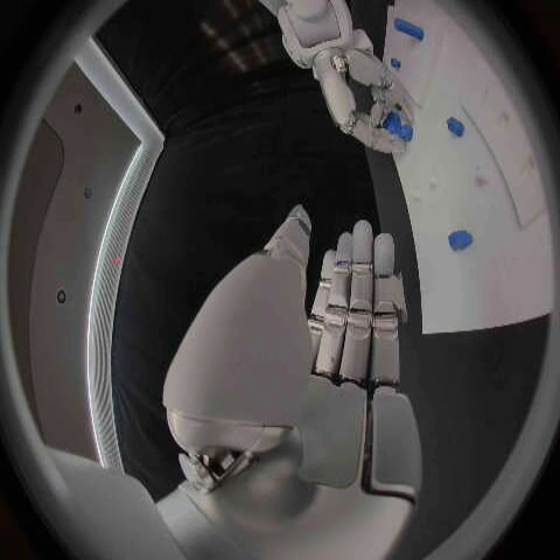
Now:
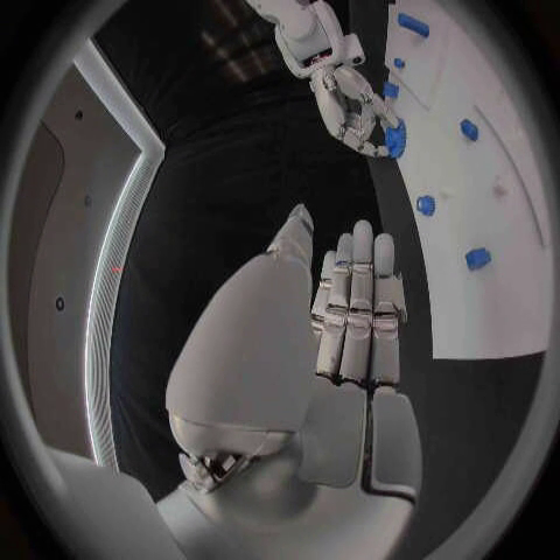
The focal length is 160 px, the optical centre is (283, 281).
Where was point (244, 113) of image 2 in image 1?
[244, 104]
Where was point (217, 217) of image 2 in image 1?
[218, 207]
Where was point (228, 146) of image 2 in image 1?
[228, 137]
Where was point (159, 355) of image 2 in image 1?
[160, 343]
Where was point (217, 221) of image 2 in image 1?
[218, 210]
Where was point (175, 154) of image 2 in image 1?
[175, 144]
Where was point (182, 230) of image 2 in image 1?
[183, 220]
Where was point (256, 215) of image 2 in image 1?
[256, 205]
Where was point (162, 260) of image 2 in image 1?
[163, 250]
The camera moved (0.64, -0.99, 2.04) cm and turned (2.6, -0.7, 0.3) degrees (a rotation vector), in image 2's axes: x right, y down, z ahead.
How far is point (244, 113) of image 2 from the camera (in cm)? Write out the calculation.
Match in image 1: (244, 104)
Lens distortion: too large to triangulate
Depth: about 96.8 cm
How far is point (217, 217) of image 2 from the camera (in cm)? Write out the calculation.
Match in image 1: (218, 207)
Lens distortion: too large to triangulate
Depth: about 77.7 cm
